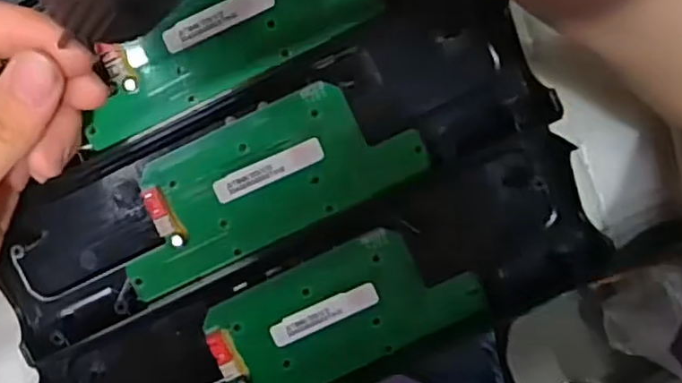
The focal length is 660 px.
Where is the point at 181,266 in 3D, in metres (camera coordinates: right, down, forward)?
(-0.070, 0.033, 0.281)

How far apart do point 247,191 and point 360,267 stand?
5.9cm

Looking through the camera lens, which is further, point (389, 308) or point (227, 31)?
point (389, 308)

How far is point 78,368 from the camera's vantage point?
0.282m

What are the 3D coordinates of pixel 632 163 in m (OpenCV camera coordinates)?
(0.123, -0.013, 0.322)

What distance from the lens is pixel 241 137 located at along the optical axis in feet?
0.912

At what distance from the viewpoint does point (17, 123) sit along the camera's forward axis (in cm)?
17.6

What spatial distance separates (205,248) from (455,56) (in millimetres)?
136

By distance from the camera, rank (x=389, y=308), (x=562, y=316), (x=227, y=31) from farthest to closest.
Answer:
(x=562, y=316), (x=389, y=308), (x=227, y=31)

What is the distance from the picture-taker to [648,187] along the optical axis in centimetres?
32.5

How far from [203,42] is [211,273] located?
0.100 meters

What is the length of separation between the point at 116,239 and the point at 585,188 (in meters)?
0.213

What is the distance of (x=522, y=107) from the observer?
0.992 feet

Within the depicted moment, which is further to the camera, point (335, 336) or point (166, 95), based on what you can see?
point (335, 336)

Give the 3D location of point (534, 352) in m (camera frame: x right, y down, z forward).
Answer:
(0.320, 0.275, 1.249)

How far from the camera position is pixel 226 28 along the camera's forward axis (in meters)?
0.271

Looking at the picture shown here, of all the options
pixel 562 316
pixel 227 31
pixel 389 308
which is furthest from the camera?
pixel 562 316

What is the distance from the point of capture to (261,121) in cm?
27.8

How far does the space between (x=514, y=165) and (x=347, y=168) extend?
76 mm

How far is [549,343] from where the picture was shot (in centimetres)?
122.9

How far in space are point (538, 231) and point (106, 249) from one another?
0.629ft

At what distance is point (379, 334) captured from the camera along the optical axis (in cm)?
30.2

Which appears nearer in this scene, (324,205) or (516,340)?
(324,205)
